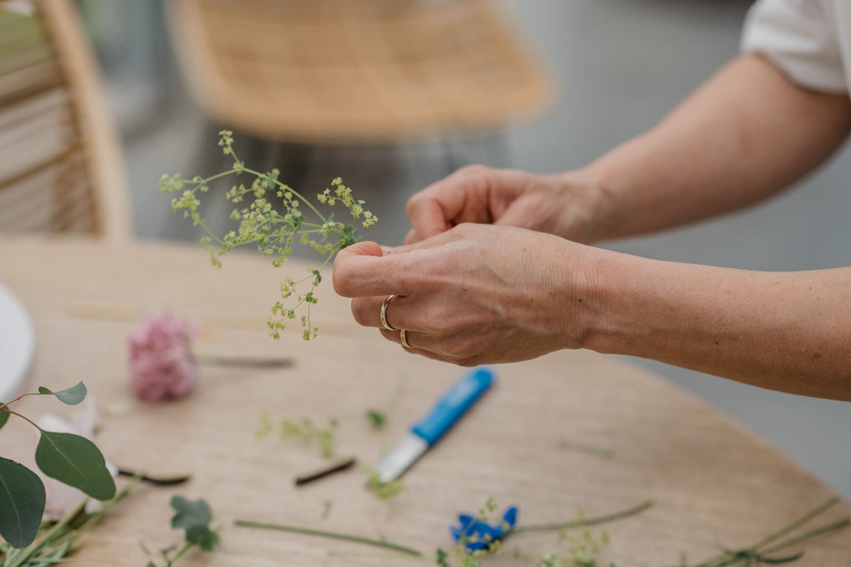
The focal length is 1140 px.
How about the yellow-green flower sprig at 273,227, does it exceed 2 inches across?
1. Yes 2. No
1. Yes
Which is further into the scene, the blue-handled knife at 435,423 or the yellow-green flower sprig at 273,227?
1. the yellow-green flower sprig 2. the blue-handled knife
2. the blue-handled knife
What's the biggest dimension of the thin green stem at 330,535?
1. 4 inches 2. 10 inches 3. 6 inches
1. 4 inches
